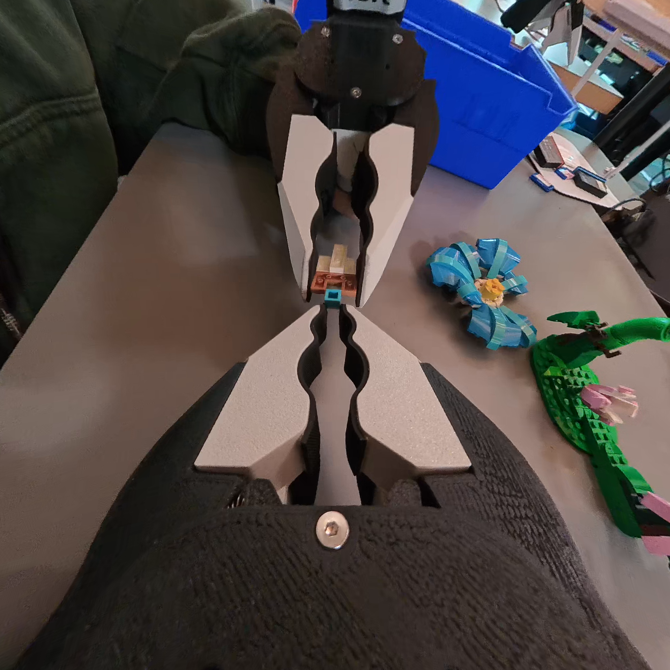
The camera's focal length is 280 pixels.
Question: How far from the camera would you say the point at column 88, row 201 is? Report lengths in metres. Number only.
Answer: 0.196

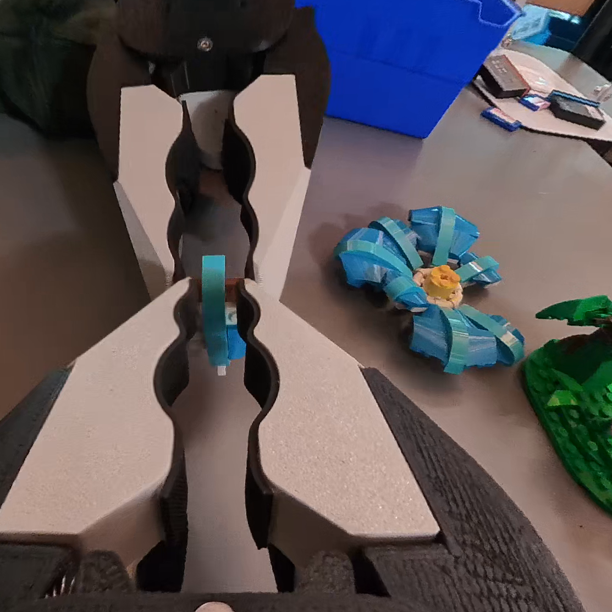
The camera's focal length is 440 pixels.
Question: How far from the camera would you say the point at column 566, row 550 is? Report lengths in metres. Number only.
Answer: 0.202

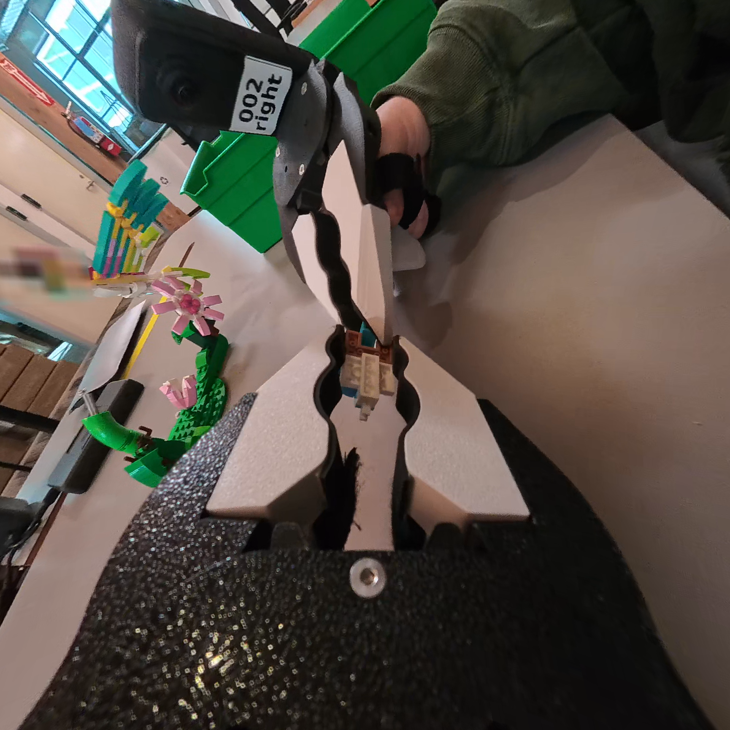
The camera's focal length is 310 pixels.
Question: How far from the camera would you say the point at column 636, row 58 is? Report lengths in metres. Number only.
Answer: 0.200

